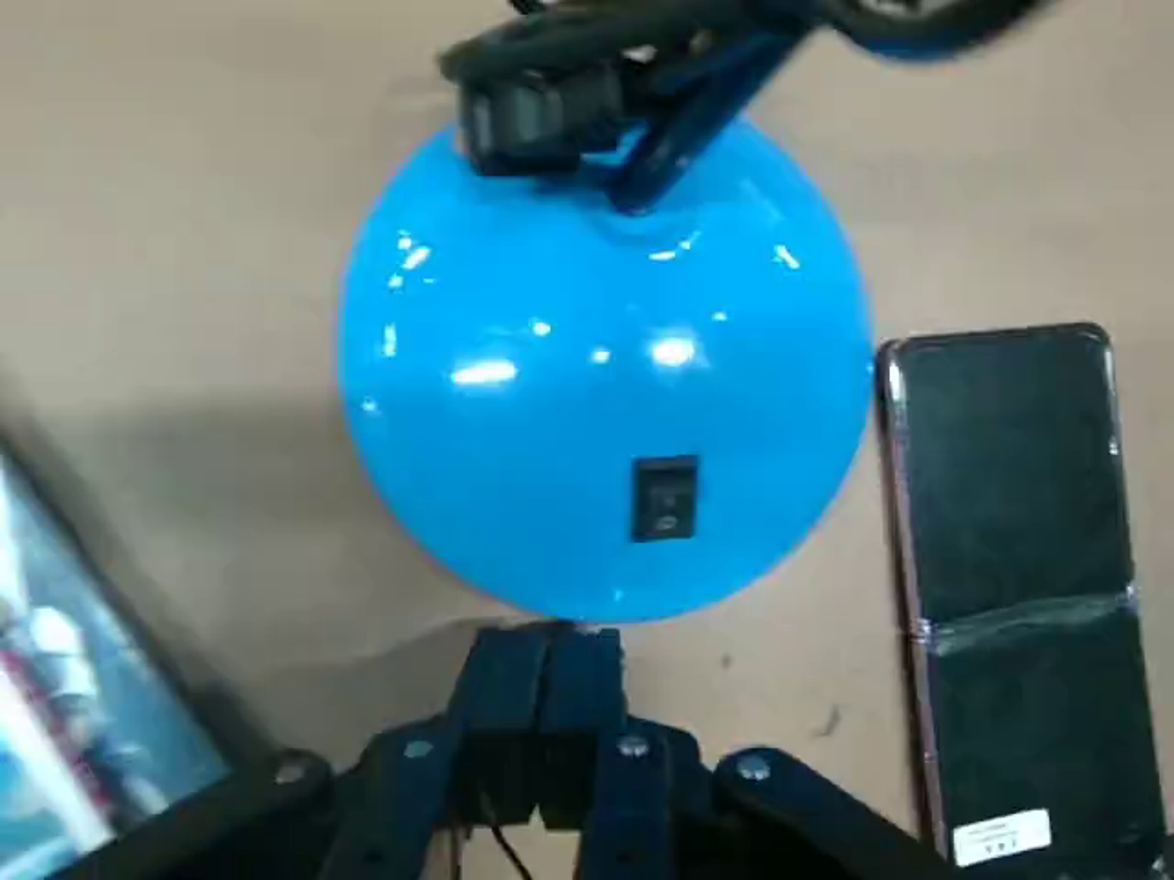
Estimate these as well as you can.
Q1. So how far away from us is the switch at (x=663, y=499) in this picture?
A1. approx. 15.7 cm

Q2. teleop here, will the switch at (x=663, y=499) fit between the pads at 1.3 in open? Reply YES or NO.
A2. YES

